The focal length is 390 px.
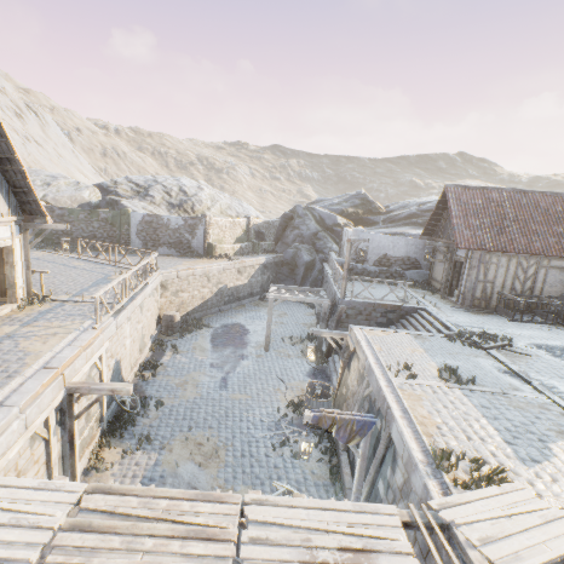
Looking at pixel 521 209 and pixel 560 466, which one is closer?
pixel 560 466

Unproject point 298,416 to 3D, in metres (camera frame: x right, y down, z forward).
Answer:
(0.57, 5.00, 14.07)

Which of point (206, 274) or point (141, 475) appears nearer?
point (141, 475)

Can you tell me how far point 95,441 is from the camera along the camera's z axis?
431 inches

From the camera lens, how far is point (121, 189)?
36.2 metres

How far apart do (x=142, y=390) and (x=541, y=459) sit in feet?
42.1

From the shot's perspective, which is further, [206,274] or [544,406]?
[206,274]

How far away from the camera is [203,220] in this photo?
29.6 meters

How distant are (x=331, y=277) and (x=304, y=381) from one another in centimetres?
965

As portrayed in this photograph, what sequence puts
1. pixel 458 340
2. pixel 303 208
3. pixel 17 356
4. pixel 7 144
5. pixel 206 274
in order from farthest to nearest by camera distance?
pixel 303 208, pixel 206 274, pixel 458 340, pixel 7 144, pixel 17 356

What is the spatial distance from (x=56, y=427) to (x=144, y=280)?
414 inches

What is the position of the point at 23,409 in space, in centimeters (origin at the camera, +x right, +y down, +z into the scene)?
(-492, 243, 697)

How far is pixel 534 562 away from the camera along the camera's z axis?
4597mm

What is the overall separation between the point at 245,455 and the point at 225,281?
55.8 ft

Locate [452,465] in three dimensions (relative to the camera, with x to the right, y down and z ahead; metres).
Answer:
(2.85, 3.11, 6.55)

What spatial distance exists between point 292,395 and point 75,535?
12.0 metres

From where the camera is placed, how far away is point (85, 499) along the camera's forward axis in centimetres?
471

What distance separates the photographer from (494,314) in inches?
751

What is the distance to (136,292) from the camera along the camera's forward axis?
1687 cm

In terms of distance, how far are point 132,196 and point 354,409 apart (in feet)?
101

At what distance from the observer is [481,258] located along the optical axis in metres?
19.1

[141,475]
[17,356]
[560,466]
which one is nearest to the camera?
[560,466]

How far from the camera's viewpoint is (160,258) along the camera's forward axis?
2731 centimetres
